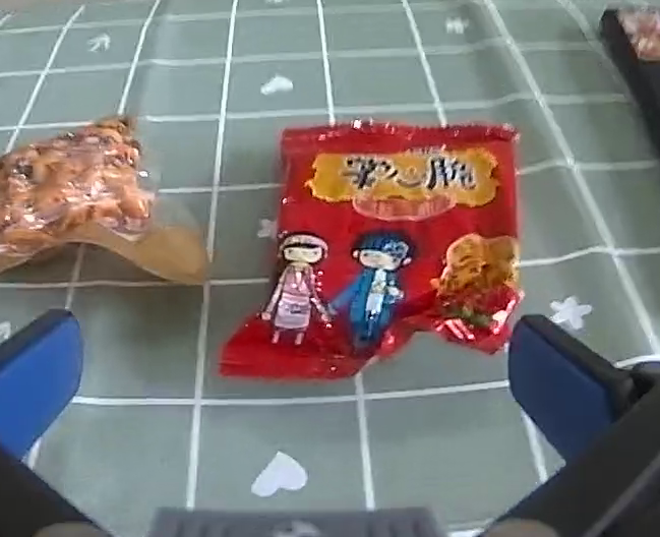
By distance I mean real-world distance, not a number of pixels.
From the point at (74, 266) to the point at (646, 183) it is 0.214 metres.
Along the camera's viewing axis, the point at (198, 326) is 0.236 metres out.
The depth of the point at (336, 115) is 0.315 metres.
